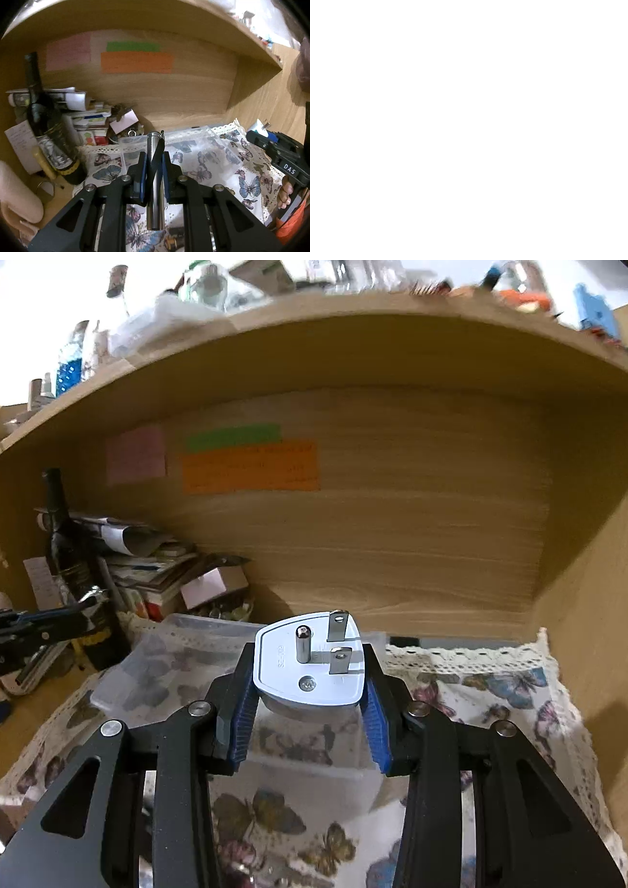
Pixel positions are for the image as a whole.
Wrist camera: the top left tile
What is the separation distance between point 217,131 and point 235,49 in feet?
1.05

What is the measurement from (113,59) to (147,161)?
28.3 centimetres

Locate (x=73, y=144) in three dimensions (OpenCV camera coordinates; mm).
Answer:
(-179, 42, 218)

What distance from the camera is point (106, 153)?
0.28 metres

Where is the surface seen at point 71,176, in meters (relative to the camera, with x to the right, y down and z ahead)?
(-0.184, 0.113, 0.198)

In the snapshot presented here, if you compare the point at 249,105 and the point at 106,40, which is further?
the point at 249,105

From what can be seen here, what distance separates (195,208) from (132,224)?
0.19 m

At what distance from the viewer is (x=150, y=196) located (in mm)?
88

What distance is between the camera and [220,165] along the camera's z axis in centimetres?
30.2

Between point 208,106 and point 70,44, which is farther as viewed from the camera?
point 208,106

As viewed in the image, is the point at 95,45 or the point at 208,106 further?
the point at 208,106

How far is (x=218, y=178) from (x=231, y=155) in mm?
119

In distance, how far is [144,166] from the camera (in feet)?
0.31

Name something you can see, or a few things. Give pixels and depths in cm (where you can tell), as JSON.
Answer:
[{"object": "dark wine bottle", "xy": [48, 135]}, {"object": "silver metal cylinder", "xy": [155, 194], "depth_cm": 9.0}, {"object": "butterfly-print cloth", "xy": [250, 184]}, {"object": "clear plastic box", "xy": [193, 155]}]

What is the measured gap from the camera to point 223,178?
261 mm

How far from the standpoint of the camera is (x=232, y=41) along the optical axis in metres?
0.18

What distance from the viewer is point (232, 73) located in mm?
392

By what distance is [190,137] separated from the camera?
1.301 ft
